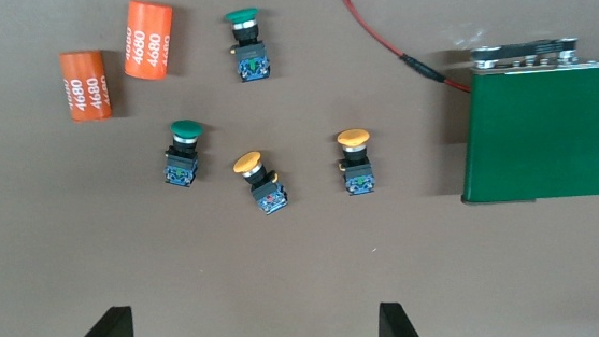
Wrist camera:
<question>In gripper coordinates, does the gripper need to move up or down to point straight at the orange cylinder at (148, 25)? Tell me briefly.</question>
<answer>Go up.</answer>
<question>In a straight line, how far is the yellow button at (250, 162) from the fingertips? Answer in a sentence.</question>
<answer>The Euclidean distance from the gripper fingertips to the yellow button at (250, 162) is 14.1in.</answer>
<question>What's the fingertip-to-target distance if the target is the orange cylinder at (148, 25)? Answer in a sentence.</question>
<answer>From the fingertips, the distance to the orange cylinder at (148, 25) comes to 14.8in.</answer>
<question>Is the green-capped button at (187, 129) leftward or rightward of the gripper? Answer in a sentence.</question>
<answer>Compared with the jaws, the green-capped button at (187, 129) is off to the left.</answer>
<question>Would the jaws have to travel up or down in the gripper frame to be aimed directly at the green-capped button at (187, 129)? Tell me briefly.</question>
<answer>Move up.</answer>
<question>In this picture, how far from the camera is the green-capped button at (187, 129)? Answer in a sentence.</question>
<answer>The green-capped button at (187, 129) lies at roughly 20.0in from the camera.</answer>
